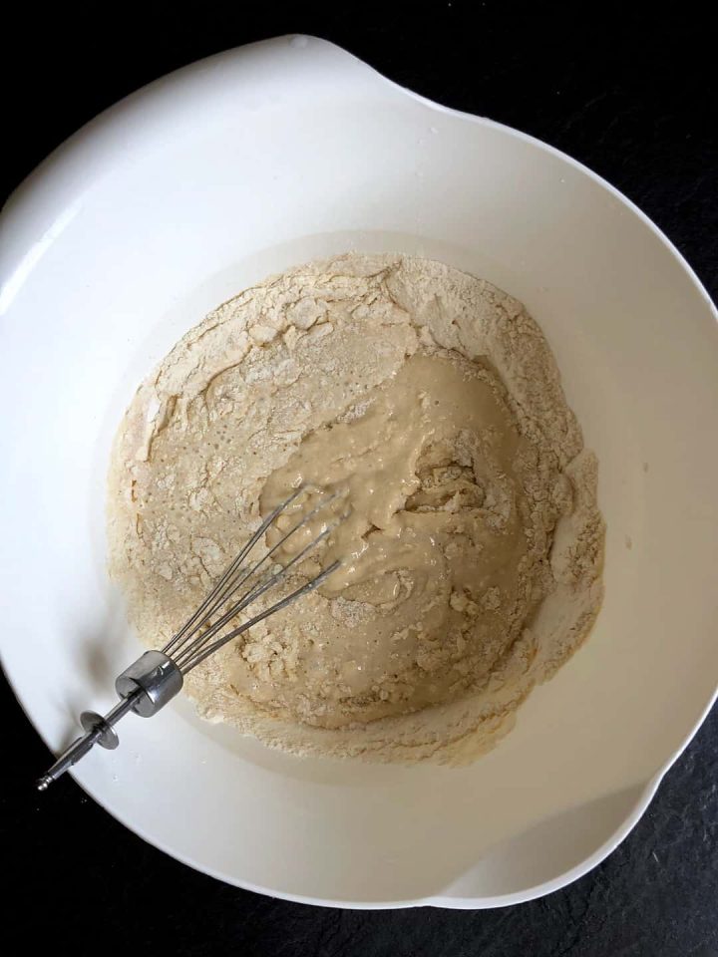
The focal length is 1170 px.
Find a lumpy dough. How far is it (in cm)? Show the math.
Pixel: (404, 502)
Edges: (256, 287), (488, 746)
Size in the image = sqrt((488 - 256)^2 + (746 - 287)^2) = 514 px
Physical size ≈ 20.5 cm
Distance = focal length * physical size / size in the image = 1170 * 20.5 / 514 = 46.7 cm
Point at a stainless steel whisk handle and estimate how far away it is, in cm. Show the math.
Pixel: (133, 697)
Edges: (38, 788), (173, 661)
Size in the image = sqrt((173 - 38)^2 + (788 - 661)^2) = 185 px
Physical size ≈ 6.3 cm
Distance = focal length * physical size / size in the image = 1170 * 6.3 / 185 = 39.8 cm
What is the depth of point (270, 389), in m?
0.47
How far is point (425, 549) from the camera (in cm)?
47.0
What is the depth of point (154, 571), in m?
0.46
